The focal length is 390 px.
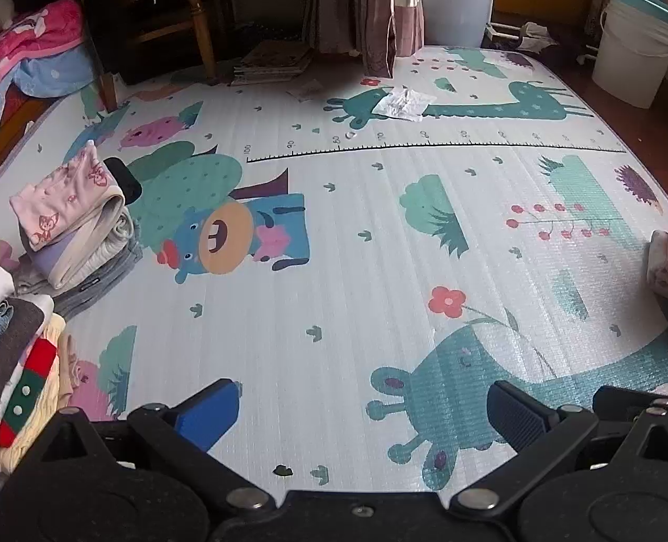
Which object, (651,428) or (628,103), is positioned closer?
(651,428)

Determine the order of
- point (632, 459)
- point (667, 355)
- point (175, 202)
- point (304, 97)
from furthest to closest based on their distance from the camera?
point (304, 97), point (175, 202), point (667, 355), point (632, 459)

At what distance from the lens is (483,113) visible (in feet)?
2.983

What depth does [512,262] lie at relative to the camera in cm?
60.2

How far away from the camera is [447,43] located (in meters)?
1.234

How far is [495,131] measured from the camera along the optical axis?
0.850m

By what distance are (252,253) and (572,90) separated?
3.907ft

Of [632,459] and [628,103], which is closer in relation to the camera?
[632,459]

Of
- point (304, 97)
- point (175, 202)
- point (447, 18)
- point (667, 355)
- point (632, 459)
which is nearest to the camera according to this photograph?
point (632, 459)

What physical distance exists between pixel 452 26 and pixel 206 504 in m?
1.530

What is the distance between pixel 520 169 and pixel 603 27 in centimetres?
98.2

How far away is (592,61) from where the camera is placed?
3.975ft

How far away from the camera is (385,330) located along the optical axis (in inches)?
21.21

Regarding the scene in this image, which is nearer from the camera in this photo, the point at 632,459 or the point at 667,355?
the point at 632,459

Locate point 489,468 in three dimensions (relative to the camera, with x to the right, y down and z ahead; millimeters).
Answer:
(188, 241, 407)

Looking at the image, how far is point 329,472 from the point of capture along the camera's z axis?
42.1 cm

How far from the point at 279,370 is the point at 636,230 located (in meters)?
0.758

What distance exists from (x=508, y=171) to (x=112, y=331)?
817mm

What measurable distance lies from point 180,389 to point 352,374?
0.789 ft

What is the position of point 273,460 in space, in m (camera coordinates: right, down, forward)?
(-0.078, 0.229, 0.432)

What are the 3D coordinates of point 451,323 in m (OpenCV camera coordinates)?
(0.168, 0.074, 0.539)

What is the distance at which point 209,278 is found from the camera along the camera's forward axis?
2.011ft

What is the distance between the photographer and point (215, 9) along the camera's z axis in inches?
45.63
